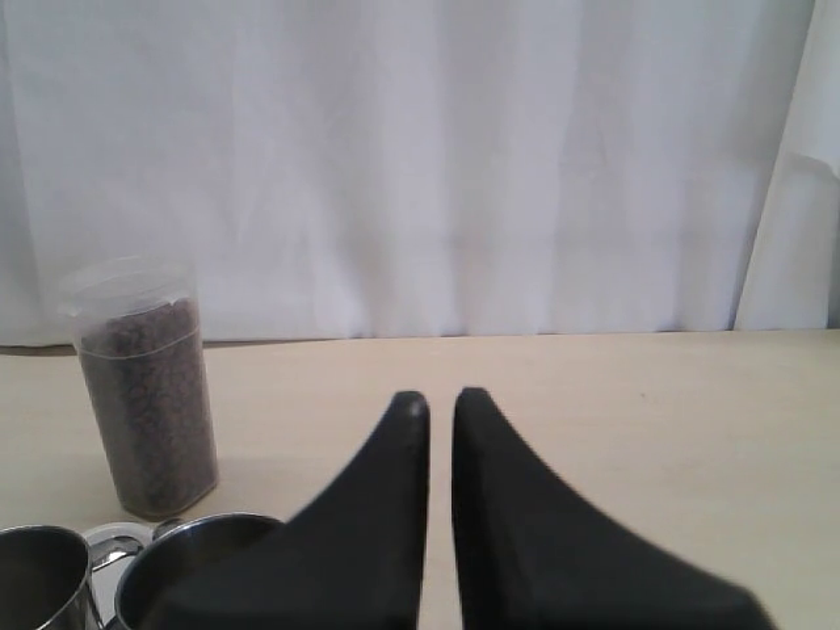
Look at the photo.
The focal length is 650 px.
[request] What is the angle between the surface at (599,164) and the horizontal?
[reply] 87°.
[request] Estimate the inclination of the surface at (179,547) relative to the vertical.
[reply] 12°.
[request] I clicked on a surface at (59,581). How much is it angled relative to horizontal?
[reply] 74°.
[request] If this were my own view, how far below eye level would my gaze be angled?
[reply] 23°.
